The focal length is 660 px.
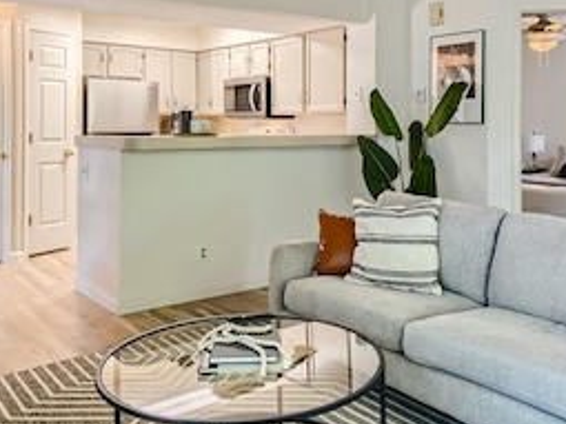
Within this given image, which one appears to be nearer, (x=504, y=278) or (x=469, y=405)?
(x=469, y=405)

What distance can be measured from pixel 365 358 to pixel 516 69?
2.92m

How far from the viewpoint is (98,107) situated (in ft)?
20.1

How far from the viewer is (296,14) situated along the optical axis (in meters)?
4.53

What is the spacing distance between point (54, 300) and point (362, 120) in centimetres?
255

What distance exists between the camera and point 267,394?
1.94 metres

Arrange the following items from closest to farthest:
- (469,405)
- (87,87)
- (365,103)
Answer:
(469,405) → (365,103) → (87,87)

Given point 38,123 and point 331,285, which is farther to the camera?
point 38,123

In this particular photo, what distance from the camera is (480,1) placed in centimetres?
441

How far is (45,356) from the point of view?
3.41 meters

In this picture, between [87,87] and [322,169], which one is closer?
[322,169]

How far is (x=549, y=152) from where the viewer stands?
738 cm

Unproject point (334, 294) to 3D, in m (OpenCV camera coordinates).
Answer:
(0.23, 0.34, 2.94)

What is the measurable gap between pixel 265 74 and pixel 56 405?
404cm

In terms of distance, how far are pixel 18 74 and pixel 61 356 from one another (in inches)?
121

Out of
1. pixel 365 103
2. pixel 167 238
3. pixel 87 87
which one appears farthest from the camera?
pixel 87 87

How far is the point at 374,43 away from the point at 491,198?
1.44 m

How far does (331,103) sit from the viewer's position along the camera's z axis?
5.48 m

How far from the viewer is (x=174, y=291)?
14.2 feet

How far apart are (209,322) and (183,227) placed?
1.75 m

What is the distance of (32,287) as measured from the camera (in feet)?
15.7

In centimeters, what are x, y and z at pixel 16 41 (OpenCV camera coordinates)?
(-224, -146, 550)

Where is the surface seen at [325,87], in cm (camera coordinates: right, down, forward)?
(37, -108, 552)
